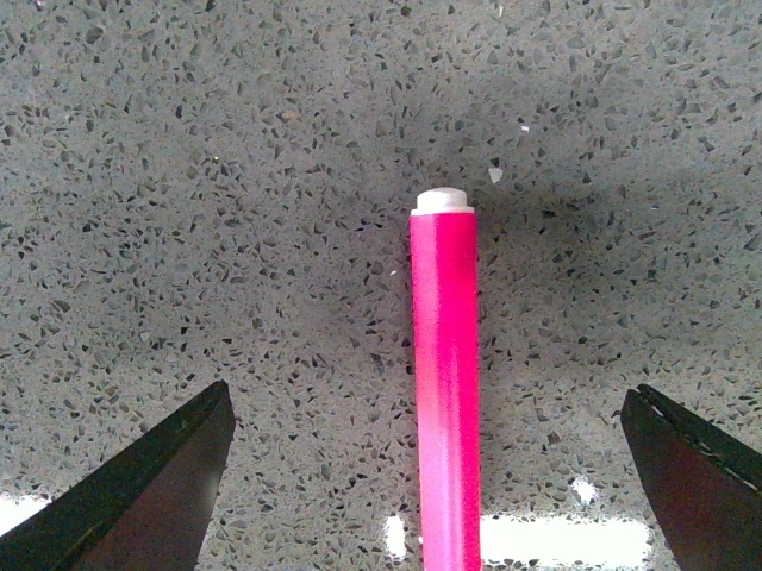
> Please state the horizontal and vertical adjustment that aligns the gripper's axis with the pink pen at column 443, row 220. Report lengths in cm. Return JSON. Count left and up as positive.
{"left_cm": -0.6, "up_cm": 3.0}
